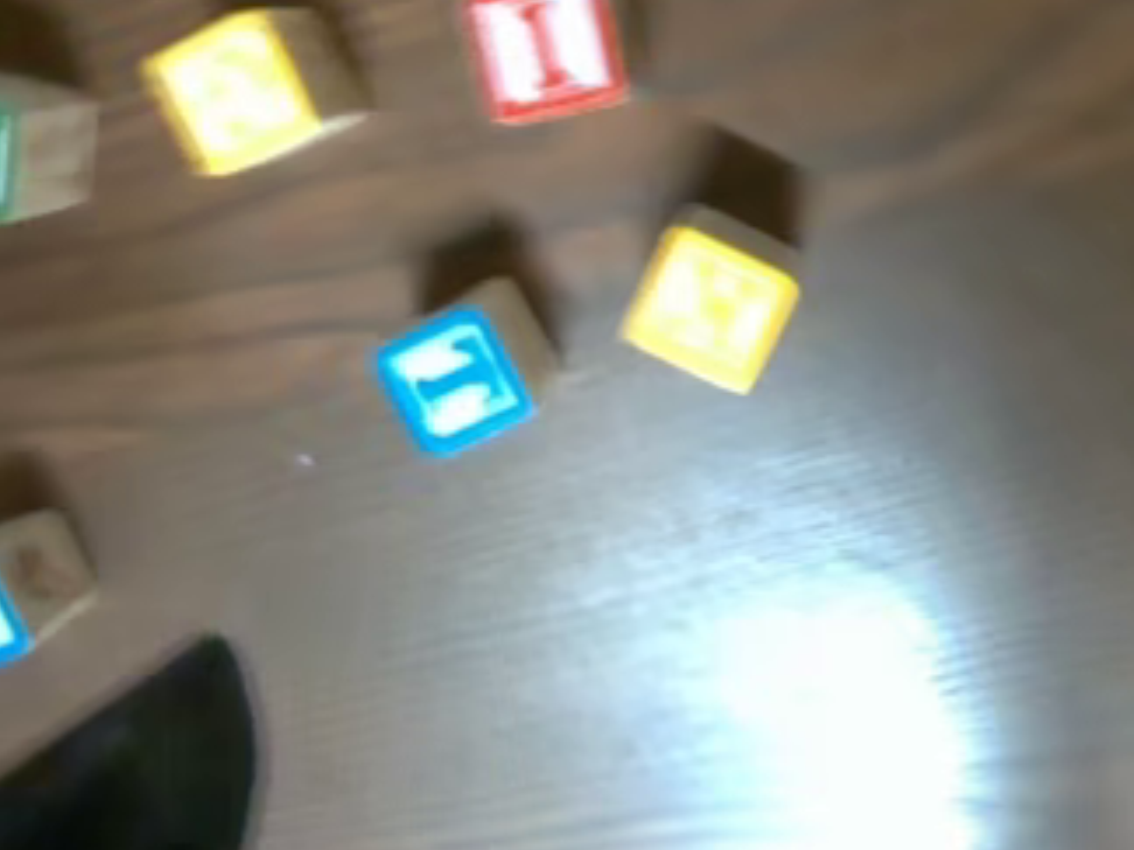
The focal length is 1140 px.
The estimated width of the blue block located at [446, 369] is 0.03 m.
